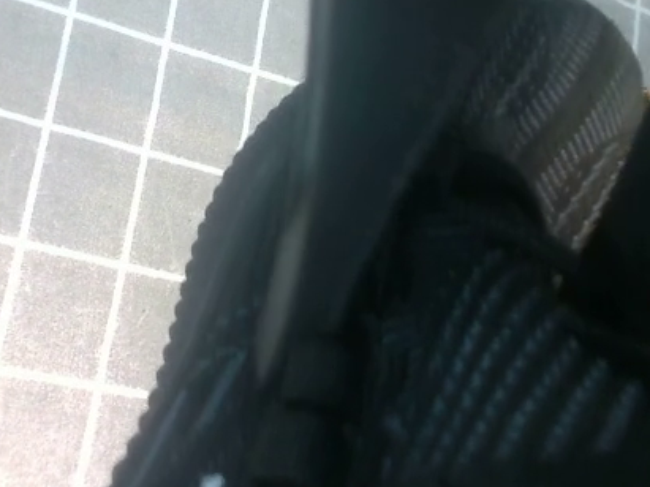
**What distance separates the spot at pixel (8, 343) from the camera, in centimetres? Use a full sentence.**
The distance between the lens and the spot at pixel (8, 343) is 35.5 cm.

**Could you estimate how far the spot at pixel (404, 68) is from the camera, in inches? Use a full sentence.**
In camera coordinates, the spot at pixel (404, 68) has a depth of 4.2 in.

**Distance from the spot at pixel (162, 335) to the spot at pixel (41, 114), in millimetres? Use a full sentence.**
The actual distance between the spot at pixel (41, 114) and the spot at pixel (162, 335) is close to 99 mm.

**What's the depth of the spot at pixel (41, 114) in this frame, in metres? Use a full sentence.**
The spot at pixel (41, 114) lies at roughly 0.375 m from the camera.

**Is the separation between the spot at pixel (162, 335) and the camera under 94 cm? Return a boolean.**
True

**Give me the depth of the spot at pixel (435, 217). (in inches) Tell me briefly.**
The spot at pixel (435, 217) sits 5.0 in from the camera.

